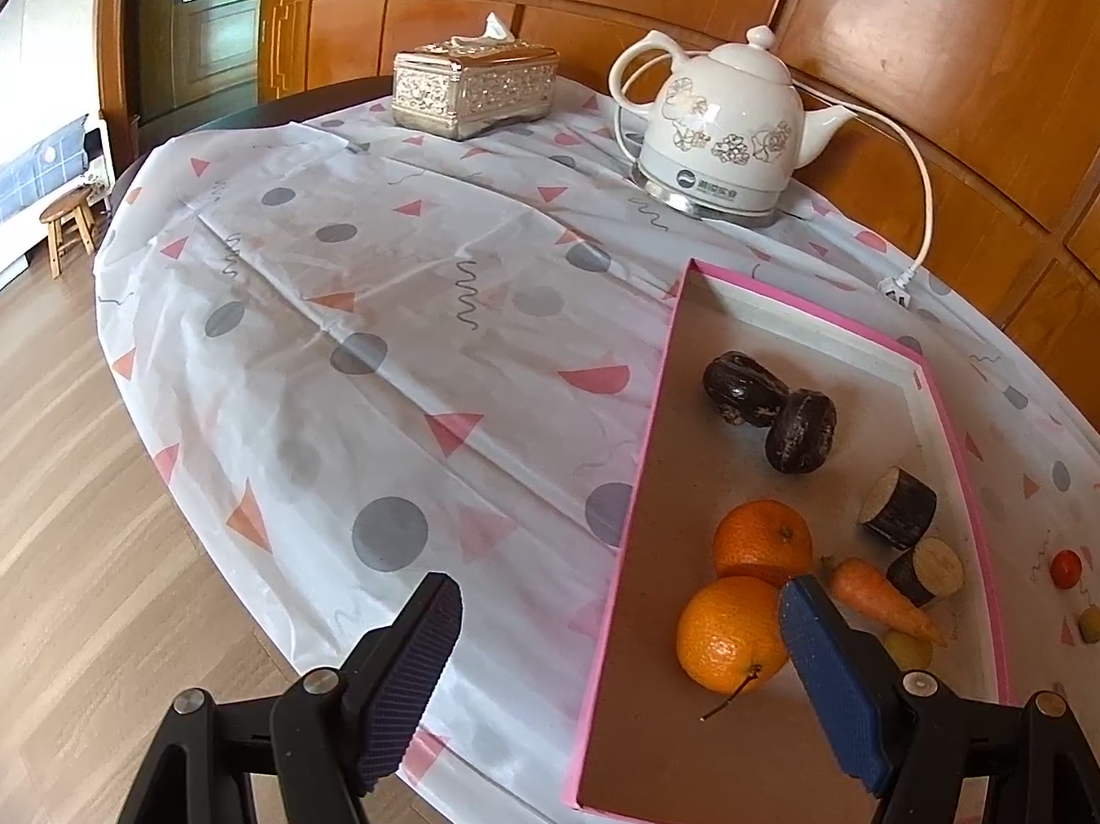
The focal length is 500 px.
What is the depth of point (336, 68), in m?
0.767
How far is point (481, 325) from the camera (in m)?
0.259
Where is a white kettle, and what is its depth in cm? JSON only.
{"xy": [728, 131], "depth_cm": 36.0}
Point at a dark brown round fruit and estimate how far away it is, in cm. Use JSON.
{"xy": [801, 432], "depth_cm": 21.6}
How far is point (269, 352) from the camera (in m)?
0.209
